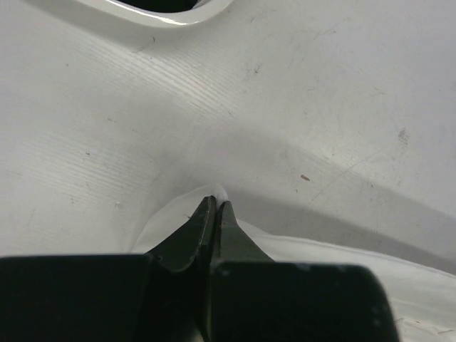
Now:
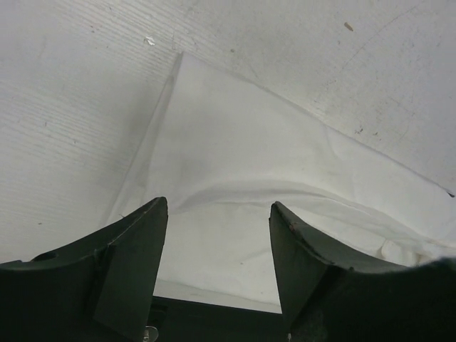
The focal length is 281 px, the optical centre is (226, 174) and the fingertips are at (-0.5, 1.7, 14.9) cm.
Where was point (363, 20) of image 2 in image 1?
[317, 172]
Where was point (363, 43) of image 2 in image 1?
[320, 189]
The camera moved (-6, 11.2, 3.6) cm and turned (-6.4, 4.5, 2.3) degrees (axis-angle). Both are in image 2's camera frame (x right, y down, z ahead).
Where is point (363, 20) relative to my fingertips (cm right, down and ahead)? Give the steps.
Match in image 1: (317, 172)
Lens distortion: small
Without the rotation = (317, 172) rotated by (6.4, -4.5, -2.3) degrees = (293, 138)
Shift in y = 138 - 20 = 118 px
Pixels from centre = 138 - 174 = -36 px
Depth = (focal length * move down - pixels from centre * move ahead) / shift = (281 * 11.2 - (-36) * 3.6) / 118 = (3147.2 - (-129.6)) / 118 = 3276.8 / 118 = 27.8 cm
Right of the camera ≈ 13.7 cm
Down from the camera ≈ -15.4 cm
From the fingertips = (right, down, depth) - fingertips = (13.7, -15.4, 27.8) - (-0.5, 1.7, 14.9) = (14.2, -17.1, 12.9) cm
Between the fingers? no
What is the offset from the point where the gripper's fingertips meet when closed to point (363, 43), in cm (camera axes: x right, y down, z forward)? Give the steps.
Match in image 1: (320, 189)
Lens distortion: small
Without the rotation = (320, 189) rotated by (6.4, -4.5, -2.3) degrees = (296, 154)
Shift in y = 154 - 43 = 111 px
Pixels from centre = 154 - 174 = -20 px
Depth = (focal length * move down - pixels from centre * move ahead) / shift = (281 * 11.2 - (-20) * 3.6) / 111 = (3147.2 - (-72)) / 111 = 3219.2 / 111 = 29.0 cm
Right of the camera ≈ 14.3 cm
Down from the camera ≈ -13.6 cm
From the fingertips = (right, down, depth) - fingertips = (14.3, -13.6, 29.0) - (-0.5, 1.7, 14.9) = (14.8, -15.3, 14.1) cm
Between the fingers? no
